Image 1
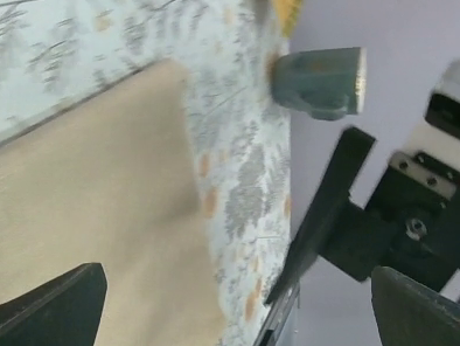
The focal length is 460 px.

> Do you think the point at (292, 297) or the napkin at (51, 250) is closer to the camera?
napkin at (51, 250)
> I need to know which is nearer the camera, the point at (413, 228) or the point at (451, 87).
point at (451, 87)
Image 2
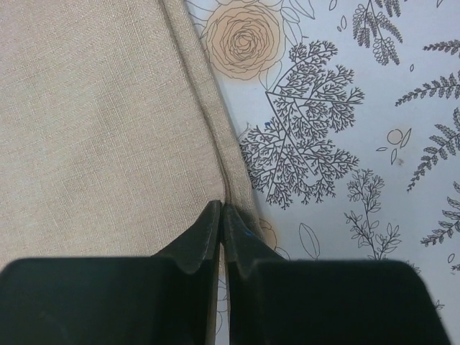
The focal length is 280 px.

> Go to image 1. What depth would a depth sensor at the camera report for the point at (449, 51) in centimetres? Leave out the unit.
66.2
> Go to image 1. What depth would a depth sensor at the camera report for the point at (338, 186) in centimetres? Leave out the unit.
28.4
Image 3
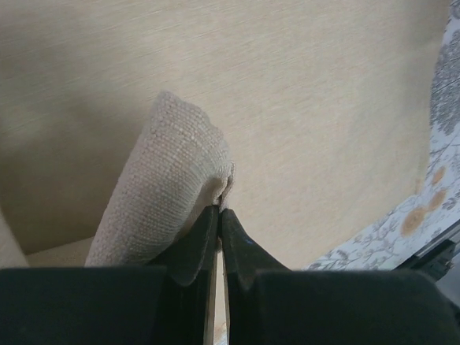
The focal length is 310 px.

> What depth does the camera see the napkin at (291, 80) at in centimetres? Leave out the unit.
18.6
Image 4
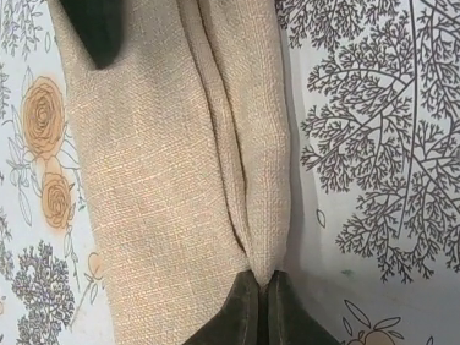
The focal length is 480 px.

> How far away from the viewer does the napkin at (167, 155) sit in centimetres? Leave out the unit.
16.5
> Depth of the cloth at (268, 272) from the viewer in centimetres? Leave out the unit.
13.2
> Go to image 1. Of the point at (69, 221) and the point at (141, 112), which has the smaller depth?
point at (69, 221)
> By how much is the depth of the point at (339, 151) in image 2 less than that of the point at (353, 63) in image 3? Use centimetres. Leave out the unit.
6.2
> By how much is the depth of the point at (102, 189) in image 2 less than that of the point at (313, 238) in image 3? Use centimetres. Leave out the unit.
10.6
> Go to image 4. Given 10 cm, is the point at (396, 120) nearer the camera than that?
No
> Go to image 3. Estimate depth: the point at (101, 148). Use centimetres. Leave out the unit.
14.8
